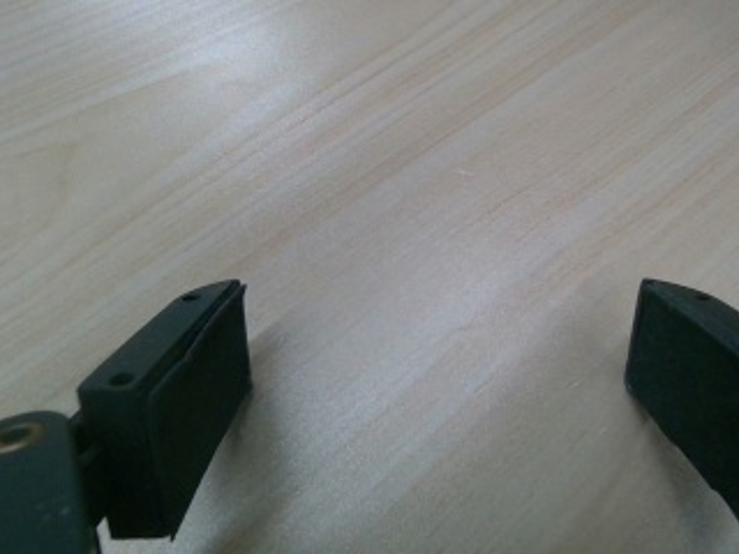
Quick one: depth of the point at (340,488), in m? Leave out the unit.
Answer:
0.095
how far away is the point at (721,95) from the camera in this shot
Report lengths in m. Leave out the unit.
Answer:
0.141
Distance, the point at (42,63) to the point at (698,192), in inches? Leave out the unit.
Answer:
7.6
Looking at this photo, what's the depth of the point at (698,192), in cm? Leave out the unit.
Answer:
12.5
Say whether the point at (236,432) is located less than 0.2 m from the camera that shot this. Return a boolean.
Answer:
true
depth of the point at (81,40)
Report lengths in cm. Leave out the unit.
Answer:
16.1
